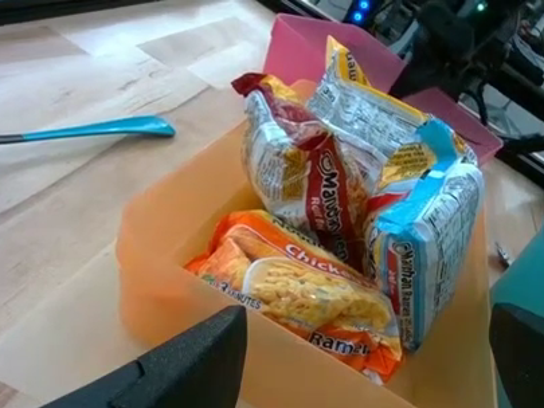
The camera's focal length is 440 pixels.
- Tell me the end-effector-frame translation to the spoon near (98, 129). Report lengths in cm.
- 16.5 cm left, 3.0 cm up and 20.1 cm forward to get there.
